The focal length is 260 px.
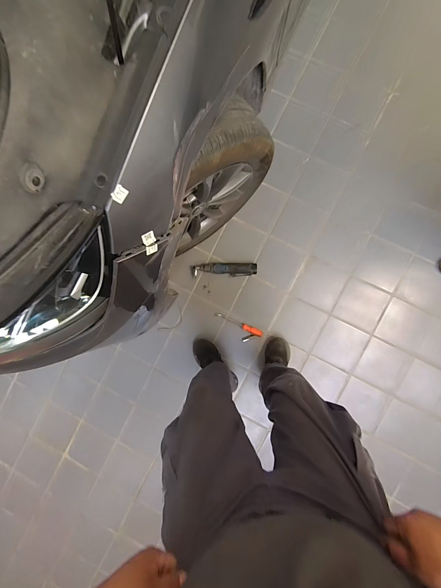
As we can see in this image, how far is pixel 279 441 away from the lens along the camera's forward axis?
657mm

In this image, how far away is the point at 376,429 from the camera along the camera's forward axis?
1.308m

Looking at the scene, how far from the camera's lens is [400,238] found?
1.243 metres

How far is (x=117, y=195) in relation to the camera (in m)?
0.419

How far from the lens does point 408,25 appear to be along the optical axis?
4.011 feet

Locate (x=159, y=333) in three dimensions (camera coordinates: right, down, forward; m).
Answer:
(-0.303, 0.191, 1.321)

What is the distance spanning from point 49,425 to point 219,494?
52.42 inches

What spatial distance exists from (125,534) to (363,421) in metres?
1.315

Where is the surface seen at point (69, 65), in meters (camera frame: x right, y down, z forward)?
(-0.225, -0.343, 0.368)

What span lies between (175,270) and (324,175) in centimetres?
85.9

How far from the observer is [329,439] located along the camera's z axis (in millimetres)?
561

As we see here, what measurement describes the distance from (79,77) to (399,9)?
173.7cm

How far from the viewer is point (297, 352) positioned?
131.3 cm

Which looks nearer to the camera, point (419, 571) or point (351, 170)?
point (419, 571)

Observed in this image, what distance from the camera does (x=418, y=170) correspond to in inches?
47.24

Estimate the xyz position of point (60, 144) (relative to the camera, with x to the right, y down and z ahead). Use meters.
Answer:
(-0.246, -0.232, 0.386)

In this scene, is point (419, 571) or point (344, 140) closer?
point (419, 571)

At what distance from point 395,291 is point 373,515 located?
107.9 centimetres

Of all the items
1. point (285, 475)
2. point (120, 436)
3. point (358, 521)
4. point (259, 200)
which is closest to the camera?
point (358, 521)

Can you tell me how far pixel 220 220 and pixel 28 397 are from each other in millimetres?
1365

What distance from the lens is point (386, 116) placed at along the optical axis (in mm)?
1221

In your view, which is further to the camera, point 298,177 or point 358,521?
point 298,177

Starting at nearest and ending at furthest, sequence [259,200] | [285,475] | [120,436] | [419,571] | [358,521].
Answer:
1. [419,571]
2. [358,521]
3. [285,475]
4. [259,200]
5. [120,436]
